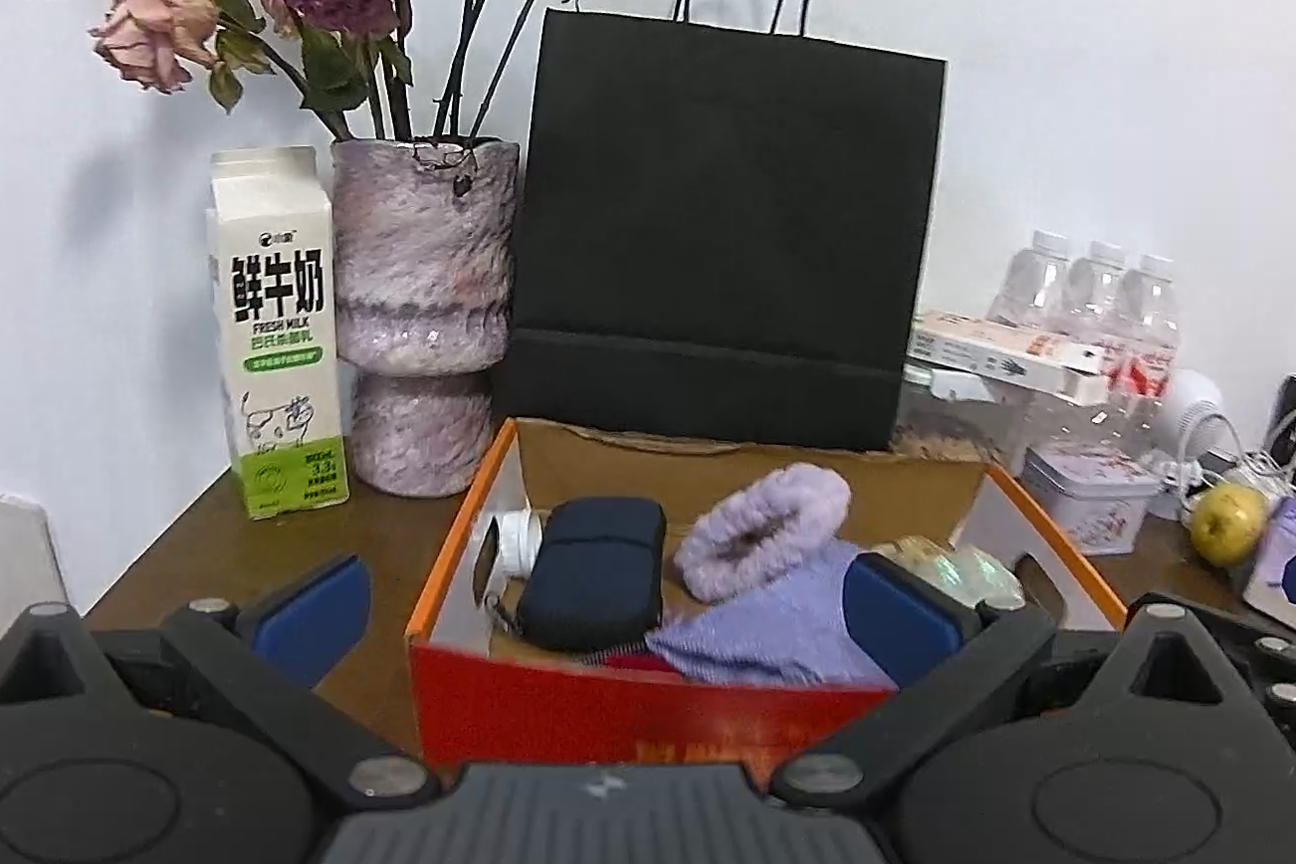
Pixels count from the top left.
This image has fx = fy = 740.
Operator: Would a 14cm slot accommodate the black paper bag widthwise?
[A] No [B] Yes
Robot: A
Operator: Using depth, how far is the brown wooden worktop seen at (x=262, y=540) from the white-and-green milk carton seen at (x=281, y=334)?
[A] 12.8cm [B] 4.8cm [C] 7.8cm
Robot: A
